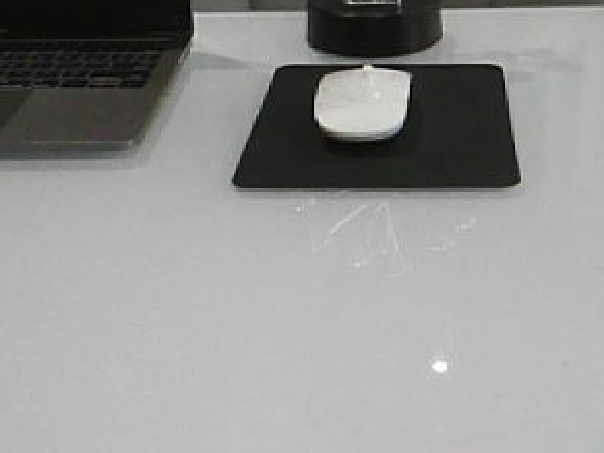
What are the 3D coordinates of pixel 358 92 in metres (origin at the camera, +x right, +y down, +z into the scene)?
(0.036, -0.083, 0.640)

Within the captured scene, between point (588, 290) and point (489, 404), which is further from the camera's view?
point (588, 290)

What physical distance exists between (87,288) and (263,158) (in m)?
0.160

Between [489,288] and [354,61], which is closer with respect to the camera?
[489,288]

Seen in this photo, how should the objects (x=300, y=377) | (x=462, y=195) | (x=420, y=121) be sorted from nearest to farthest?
(x=300, y=377) → (x=462, y=195) → (x=420, y=121)

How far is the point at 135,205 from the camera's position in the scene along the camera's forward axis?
570 mm

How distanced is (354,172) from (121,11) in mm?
307

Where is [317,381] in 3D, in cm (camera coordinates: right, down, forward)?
(0.6, 6.3, 41.3)

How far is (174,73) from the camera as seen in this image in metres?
0.736

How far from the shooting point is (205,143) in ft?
2.109

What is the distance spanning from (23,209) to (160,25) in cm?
28.2

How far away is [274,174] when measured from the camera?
59.1 centimetres

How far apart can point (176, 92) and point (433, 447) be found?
42.0 centimetres

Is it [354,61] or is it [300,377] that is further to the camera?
[354,61]

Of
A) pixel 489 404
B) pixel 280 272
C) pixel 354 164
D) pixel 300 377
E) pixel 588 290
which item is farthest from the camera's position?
pixel 354 164

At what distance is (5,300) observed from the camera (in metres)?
0.487

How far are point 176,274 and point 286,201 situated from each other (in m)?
0.091

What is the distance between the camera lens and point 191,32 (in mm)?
812

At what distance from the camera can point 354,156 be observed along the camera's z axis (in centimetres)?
60.9

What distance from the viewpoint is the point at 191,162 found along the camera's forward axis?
0.621 metres

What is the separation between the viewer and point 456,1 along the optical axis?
1022 millimetres

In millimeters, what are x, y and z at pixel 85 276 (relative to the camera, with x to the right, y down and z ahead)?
(-103, 24, 502)

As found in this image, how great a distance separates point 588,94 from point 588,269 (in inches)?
9.63
